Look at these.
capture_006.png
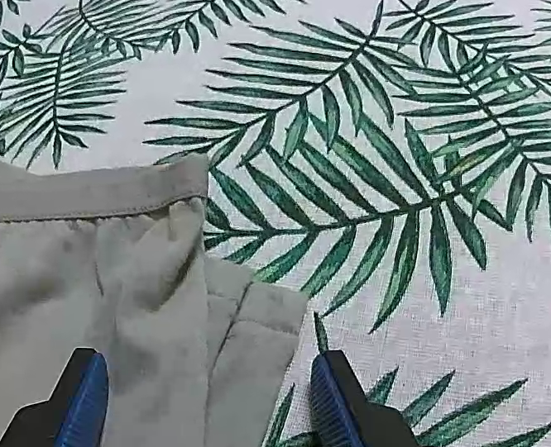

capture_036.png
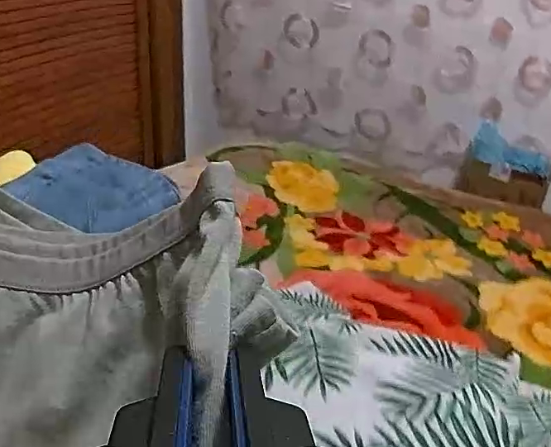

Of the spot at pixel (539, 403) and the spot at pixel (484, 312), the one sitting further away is the spot at pixel (484, 312).
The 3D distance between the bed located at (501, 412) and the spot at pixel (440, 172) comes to 183.5 centimetres.
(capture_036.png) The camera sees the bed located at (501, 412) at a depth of 35.7 centimetres.
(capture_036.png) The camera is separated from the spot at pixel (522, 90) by 182.1 centimetres.
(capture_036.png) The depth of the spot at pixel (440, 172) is 208.8 centimetres.
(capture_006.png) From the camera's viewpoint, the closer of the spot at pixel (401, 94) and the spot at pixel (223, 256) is the spot at pixel (223, 256).
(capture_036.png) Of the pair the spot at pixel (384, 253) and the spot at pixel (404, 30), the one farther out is the spot at pixel (404, 30).
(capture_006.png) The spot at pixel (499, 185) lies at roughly 18.0 centimetres from the camera.
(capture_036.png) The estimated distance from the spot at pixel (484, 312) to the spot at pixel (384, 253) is 24.9 centimetres.
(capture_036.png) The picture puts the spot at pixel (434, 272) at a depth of 103.7 centimetres.
